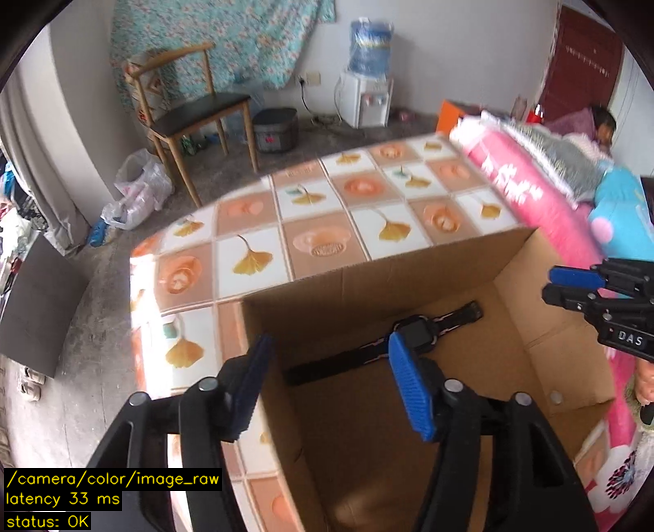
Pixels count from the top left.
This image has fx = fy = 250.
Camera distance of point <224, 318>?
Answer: 258 mm
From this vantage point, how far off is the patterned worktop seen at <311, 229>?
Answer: 326 mm
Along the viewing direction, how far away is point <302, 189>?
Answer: 372 mm
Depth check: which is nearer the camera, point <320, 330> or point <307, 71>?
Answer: Point <320, 330>
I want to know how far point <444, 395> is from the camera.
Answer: 69 mm
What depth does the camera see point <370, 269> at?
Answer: 170 mm
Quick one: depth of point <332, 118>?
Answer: 1466 mm
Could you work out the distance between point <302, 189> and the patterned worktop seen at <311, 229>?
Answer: 86 mm
